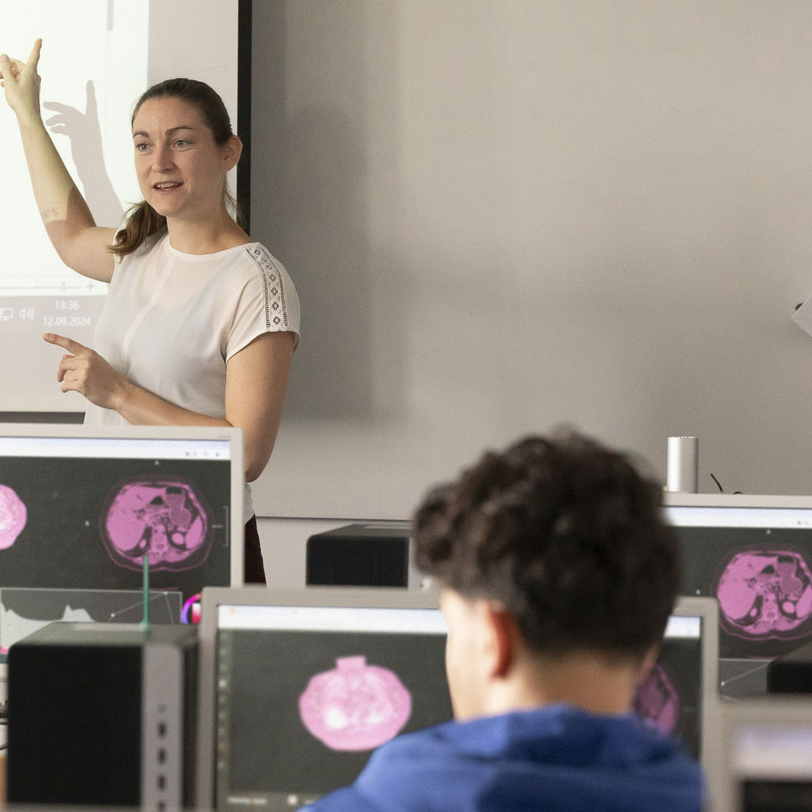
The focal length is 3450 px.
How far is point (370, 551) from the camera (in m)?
5.844
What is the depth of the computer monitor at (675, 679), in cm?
450.6
